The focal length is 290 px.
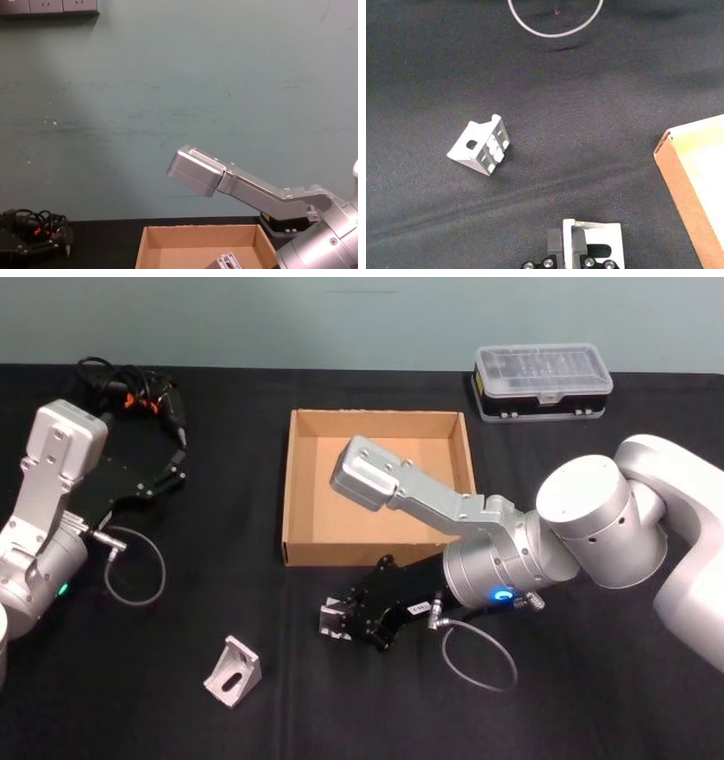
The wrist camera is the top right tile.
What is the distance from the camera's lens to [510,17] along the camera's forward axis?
31.1 cm

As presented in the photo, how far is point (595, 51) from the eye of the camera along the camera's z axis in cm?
28.4

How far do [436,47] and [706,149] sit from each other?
0.273 meters

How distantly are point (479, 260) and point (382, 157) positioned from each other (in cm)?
12.2

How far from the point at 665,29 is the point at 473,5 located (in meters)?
0.210

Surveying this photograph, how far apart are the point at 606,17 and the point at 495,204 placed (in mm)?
223

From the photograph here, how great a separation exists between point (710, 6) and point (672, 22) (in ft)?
0.163

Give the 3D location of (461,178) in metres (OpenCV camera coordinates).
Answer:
(-0.068, 0.036, 0.231)

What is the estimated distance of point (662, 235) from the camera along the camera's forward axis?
7.98 inches

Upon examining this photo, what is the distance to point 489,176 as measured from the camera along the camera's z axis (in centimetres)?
23.0

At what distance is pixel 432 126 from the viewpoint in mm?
255

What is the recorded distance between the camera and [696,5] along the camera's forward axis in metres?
0.306

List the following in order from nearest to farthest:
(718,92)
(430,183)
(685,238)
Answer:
(685,238)
(430,183)
(718,92)

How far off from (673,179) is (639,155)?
0.036 m

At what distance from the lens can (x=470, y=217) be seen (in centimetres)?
21.7

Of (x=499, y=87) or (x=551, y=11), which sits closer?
(x=499, y=87)

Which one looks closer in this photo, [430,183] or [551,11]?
[430,183]

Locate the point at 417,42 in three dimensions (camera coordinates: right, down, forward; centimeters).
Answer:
(-13.5, -9.8, 30.2)

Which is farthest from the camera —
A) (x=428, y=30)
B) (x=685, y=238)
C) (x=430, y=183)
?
(x=428, y=30)

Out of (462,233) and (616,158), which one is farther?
(616,158)

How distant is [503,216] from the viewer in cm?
21.6

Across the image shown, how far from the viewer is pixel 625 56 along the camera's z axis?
28.0cm

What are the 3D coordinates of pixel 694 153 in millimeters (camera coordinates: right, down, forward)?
(120, 15, 229)
